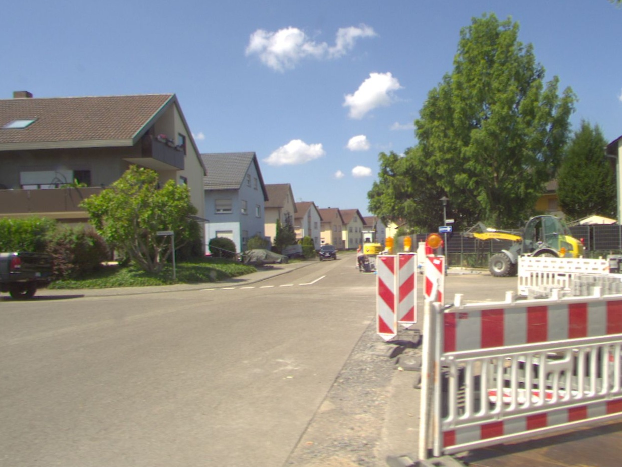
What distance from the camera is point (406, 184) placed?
3226 cm

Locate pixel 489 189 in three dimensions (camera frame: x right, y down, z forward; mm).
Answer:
(10253, -2449, 27353)

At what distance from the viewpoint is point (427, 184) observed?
33.6 meters

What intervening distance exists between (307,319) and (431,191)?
2775 centimetres

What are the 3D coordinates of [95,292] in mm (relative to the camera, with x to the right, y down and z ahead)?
(-8009, 2128, 19471)

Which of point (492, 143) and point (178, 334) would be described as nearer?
point (178, 334)

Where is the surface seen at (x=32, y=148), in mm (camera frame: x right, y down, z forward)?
(-14153, -4165, 27085)

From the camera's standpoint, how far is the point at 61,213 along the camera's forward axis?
28384 millimetres

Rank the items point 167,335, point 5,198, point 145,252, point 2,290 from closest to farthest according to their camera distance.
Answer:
point 167,335
point 2,290
point 145,252
point 5,198

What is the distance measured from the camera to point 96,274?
71.7 ft

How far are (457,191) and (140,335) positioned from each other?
2367cm

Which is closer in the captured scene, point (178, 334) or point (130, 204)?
point (178, 334)

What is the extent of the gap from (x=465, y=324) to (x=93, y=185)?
24.1 meters

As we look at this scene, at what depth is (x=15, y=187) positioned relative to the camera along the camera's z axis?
94.3 feet

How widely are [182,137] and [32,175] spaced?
9.42 meters

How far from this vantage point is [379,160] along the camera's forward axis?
33.6 meters

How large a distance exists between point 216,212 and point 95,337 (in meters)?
39.2

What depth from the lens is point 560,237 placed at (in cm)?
1855

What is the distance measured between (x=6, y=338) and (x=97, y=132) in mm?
20907

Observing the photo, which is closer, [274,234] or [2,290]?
[2,290]

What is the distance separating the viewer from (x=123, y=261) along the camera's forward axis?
2417 centimetres

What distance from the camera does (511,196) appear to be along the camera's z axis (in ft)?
91.5

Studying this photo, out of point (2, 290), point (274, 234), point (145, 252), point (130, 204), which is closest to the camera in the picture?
point (2, 290)
